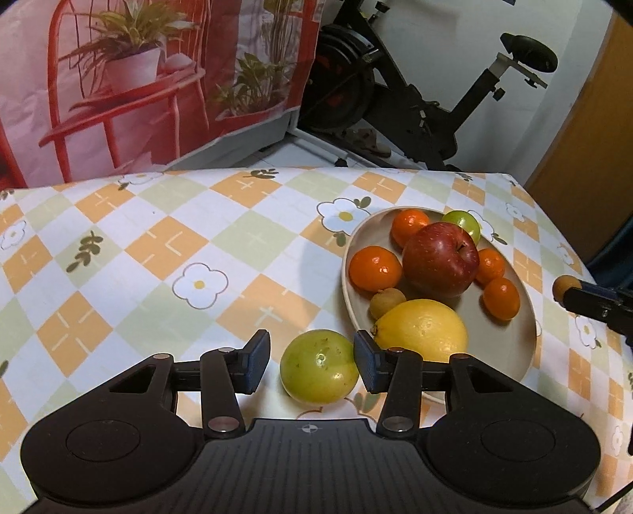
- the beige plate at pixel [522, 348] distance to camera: 8 inches
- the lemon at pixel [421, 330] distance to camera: 7 inches
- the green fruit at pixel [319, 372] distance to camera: 6 inches
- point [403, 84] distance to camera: 36 inches
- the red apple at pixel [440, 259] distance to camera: 8 inches
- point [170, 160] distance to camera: 29 inches
